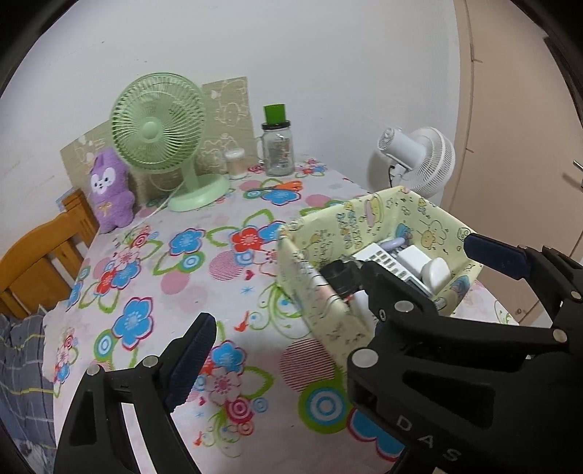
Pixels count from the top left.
How much distance separates the camera from the cotton-swab tub at (235, 164)?
Answer:
549mm
I'd like the distance from the camera to the purple plush at (109, 189).
Answer:
403mm
Distance of the green lid at (275, 114) from the lens?
Answer:
452mm
How far off is the floral tablecloth at (174, 277) from whoever took this picture?
Answer:
317mm
Range to the green desk fan at (160, 131)?
Answer:
307mm
How much more distant than the spot at pixel (269, 377) is the spot at pixel (481, 218)?
Answer:
656mm
how far is it the purple plush at (109, 189) to the cotton-swab tub at (235, 164)
Answer:
350mm
What's the camera depth reading for the spot at pixel (270, 421)?
Answer:
168mm
